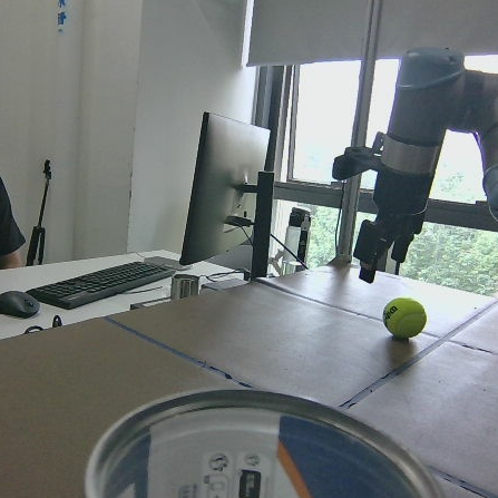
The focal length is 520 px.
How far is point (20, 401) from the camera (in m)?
0.546
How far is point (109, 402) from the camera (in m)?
0.560
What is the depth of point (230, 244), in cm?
131.7
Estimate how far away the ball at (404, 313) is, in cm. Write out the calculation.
True size ≈ 6.4 cm
Endpoints: (404, 298), (404, 338)
Size in pixels = 338 - 298 = 40 px
Depth = focal length · true size / size in pixels = 520 · 6.4 / 40 = 83.2 cm
